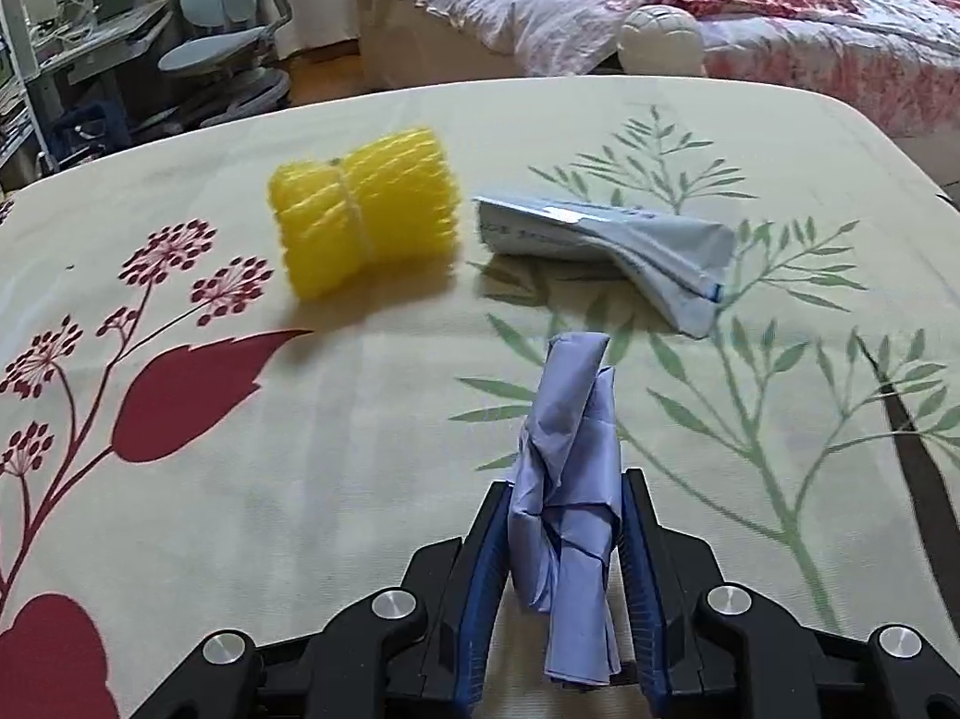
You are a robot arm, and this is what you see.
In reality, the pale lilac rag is 2.1cm wide.
